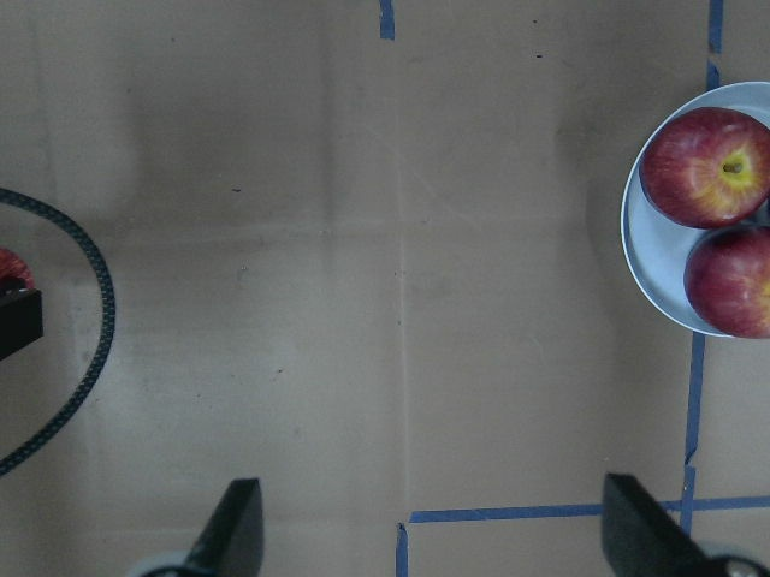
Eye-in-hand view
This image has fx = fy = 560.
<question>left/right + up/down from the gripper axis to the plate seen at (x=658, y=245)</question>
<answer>Right by 18.9 centimetres; up by 6.4 centimetres.</answer>
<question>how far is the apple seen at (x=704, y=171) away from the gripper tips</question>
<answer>Around 29.3 centimetres.</answer>
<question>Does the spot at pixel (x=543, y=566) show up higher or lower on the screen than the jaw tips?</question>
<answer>Lower.</answer>
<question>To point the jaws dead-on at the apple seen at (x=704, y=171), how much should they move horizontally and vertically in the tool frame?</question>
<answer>Right by 18.3 centimetres; up by 11.2 centimetres.</answer>
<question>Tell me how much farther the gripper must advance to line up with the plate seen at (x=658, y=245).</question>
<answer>Around 26.7 centimetres.</answer>
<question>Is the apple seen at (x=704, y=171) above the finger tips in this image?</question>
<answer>Yes.</answer>
